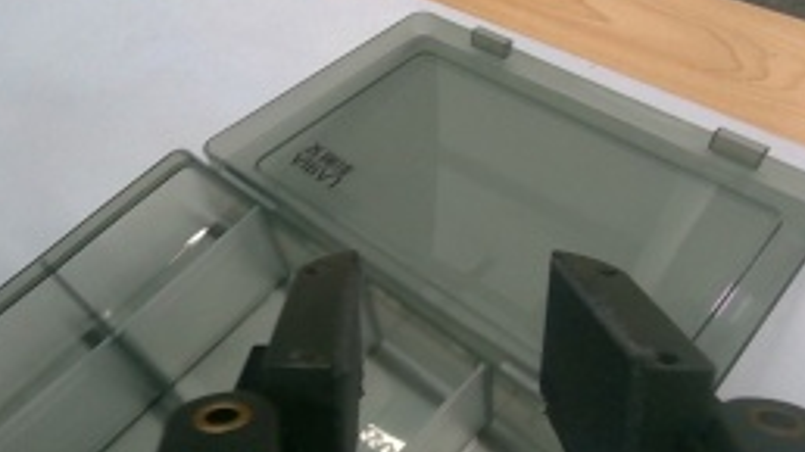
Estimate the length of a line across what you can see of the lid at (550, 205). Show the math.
Actual size ≈ 21.0 cm
Edge pixels: (319, 76), (760, 322)
Size in the image = √((760 − 319)² + (322 − 76)²) = 505 px
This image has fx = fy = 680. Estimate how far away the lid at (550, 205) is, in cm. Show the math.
Distance from the camera = focal length × actual size / size in the image = 680 × 21.0 / 505 = 28.3 cm
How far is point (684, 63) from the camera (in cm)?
32.7
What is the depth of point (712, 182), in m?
0.260
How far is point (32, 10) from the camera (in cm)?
40.0
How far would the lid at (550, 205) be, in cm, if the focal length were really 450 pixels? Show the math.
Distance from the camera = focal length × actual size / size in the image = 450 × 21.0 / 505 = 18.7 cm
